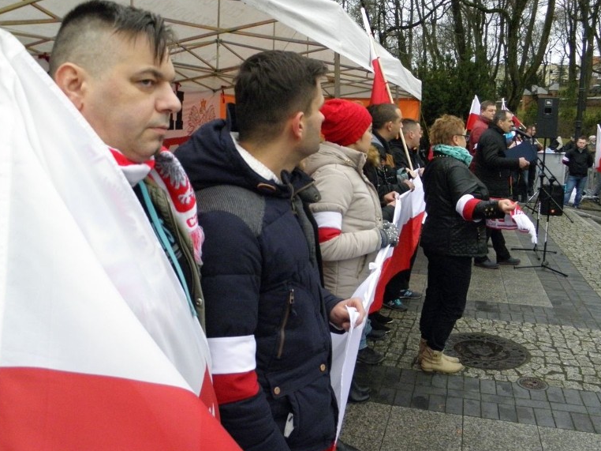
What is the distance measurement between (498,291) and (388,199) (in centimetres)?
323

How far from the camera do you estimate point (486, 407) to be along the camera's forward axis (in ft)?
13.3

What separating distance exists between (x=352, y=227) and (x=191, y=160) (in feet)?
5.29

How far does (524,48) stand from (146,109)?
27280 mm

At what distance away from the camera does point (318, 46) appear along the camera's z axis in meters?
8.01

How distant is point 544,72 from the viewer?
4013 cm

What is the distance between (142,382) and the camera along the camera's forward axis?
39.3 inches

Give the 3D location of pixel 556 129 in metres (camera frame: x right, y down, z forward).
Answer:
(4.97, -1.87, 11.40)

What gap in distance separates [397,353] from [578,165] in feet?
41.0

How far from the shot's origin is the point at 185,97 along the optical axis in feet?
28.8

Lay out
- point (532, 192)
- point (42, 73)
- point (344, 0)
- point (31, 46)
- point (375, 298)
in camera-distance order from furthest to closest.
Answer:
point (344, 0), point (532, 192), point (31, 46), point (375, 298), point (42, 73)

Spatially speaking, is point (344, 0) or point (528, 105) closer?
point (344, 0)

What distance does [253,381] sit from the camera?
1608 mm

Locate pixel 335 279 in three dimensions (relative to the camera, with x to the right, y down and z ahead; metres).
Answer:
(0.19, 0.29, 3.20)

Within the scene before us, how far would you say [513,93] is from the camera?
2247 cm

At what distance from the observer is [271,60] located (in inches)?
70.0

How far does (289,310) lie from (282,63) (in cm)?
74

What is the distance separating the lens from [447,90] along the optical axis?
1702 cm

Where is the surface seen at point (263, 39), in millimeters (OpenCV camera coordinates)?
(-484, -2447, 7734)

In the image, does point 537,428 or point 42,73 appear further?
point 537,428

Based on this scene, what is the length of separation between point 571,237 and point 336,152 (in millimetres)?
8984

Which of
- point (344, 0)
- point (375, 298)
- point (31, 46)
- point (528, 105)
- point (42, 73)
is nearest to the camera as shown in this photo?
point (42, 73)

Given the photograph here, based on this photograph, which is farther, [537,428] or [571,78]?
[571,78]
